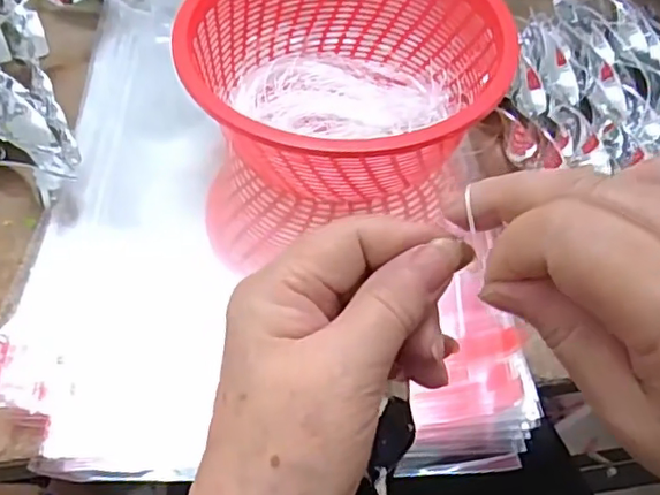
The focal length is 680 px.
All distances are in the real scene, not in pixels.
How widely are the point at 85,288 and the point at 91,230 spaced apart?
3.9cm

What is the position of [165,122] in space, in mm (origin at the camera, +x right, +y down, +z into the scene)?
(-106, -80, 433)

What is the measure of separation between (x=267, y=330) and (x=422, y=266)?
0.181ft

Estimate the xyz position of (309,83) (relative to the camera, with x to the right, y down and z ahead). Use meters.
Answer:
(-0.014, -0.108, 0.443)

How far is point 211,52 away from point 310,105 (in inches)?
2.70

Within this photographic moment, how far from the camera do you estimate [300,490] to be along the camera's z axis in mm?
190

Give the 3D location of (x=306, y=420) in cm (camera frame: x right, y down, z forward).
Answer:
(-0.7, 4.9, 19.4)

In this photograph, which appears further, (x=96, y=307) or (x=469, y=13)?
(x=469, y=13)

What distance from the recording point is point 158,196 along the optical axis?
40.2 centimetres

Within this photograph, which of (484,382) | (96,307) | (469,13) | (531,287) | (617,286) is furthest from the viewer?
(469,13)

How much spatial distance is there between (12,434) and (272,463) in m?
0.18

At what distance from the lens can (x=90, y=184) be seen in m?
0.40

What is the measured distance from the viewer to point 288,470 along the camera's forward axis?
7.51 inches

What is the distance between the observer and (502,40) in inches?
14.30

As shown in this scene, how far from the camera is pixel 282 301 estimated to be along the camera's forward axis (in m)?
0.21

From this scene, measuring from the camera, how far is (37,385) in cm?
30.9

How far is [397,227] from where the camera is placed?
0.23 m

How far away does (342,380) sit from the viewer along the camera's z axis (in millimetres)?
200

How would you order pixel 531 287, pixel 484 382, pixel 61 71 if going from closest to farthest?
pixel 531 287, pixel 484 382, pixel 61 71

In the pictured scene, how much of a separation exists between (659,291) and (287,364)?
0.339 ft

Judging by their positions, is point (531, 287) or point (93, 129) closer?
point (531, 287)

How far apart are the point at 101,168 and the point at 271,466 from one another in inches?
10.50

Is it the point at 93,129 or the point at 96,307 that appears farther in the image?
the point at 93,129
